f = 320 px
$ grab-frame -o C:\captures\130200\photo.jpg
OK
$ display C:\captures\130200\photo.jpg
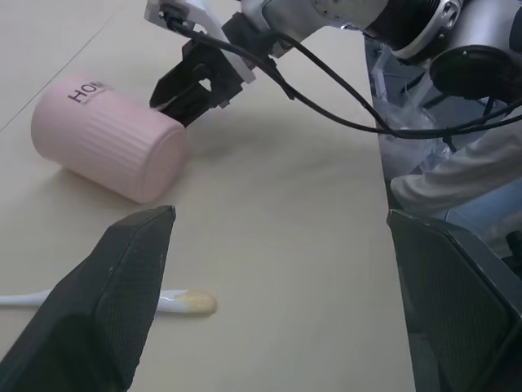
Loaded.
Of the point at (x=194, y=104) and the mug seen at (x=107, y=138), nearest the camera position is the mug seen at (x=107, y=138).
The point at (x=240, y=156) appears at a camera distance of 13 inches.
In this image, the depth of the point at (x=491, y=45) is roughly 10 inches.
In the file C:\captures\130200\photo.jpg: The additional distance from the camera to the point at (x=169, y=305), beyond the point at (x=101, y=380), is 7 inches.
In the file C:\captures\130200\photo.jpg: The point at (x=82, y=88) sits 11 inches from the camera.
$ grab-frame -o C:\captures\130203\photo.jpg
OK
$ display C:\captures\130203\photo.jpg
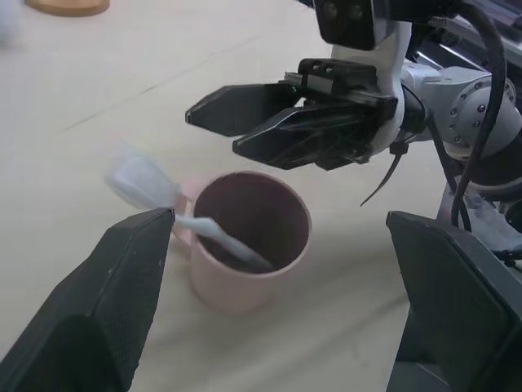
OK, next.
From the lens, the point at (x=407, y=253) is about 4 inches away.
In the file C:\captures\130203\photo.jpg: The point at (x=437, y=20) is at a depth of 6 inches.
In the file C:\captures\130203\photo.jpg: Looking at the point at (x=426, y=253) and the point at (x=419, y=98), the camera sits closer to the point at (x=426, y=253).
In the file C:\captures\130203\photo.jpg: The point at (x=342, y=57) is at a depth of 7 inches.
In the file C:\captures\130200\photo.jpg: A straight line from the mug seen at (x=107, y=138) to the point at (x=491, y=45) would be 13 inches long.
